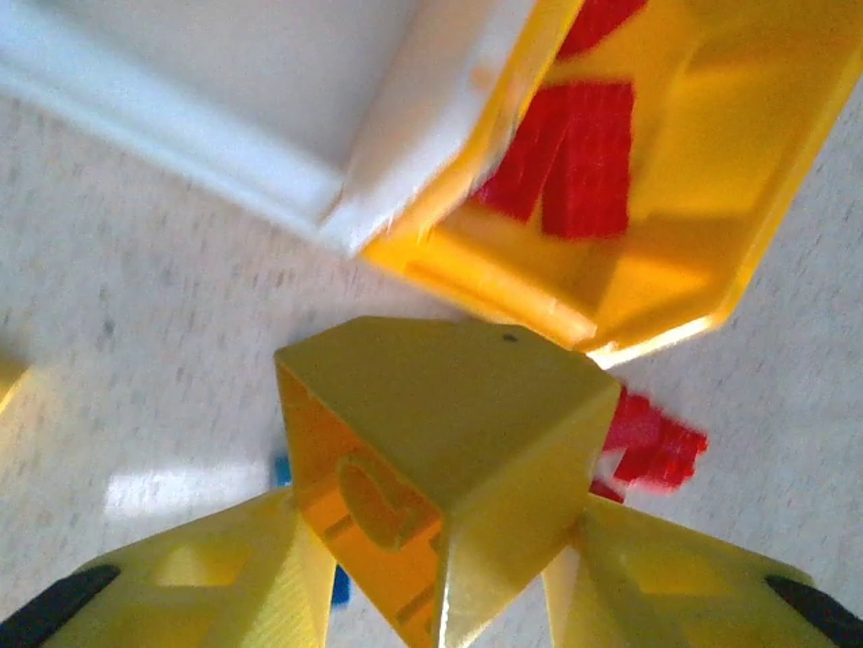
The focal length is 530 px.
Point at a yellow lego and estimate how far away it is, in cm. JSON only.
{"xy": [445, 439], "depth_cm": 6.4}
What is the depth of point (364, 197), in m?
0.159
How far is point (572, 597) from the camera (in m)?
0.073
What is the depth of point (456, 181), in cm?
14.3
